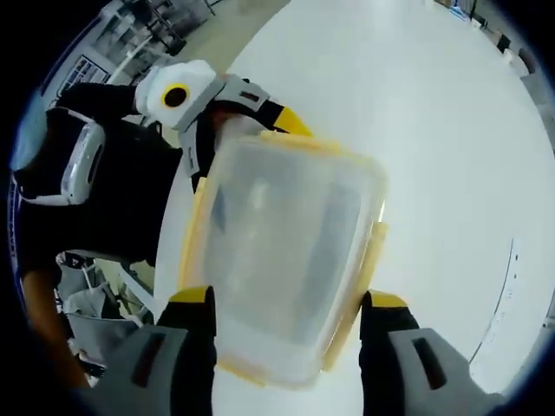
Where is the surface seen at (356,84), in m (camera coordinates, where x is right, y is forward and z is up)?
(0.099, 0.200, 0.179)

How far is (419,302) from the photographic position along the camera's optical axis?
0.480 ft

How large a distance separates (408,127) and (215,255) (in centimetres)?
28.9

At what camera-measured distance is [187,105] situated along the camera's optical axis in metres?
0.14

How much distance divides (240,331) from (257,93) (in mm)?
269

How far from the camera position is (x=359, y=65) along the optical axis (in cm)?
20.3

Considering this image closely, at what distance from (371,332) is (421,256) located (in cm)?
13.9

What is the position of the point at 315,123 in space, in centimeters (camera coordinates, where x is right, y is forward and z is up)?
(3.5, 20.4, 10.7)

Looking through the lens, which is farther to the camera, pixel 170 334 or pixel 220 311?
pixel 220 311

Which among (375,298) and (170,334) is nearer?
(170,334)

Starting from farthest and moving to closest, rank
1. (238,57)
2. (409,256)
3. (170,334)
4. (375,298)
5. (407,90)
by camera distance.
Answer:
(238,57), (407,90), (409,256), (375,298), (170,334)

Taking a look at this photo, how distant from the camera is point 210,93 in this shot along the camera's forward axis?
0.14 meters

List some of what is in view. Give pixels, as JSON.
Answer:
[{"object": "lidded box", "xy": [286, 234]}]

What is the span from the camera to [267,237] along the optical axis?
0.20 m

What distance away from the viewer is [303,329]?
0.18 meters

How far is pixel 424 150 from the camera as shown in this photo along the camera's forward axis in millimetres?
168

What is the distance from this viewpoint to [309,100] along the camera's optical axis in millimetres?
211

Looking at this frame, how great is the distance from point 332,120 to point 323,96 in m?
0.04
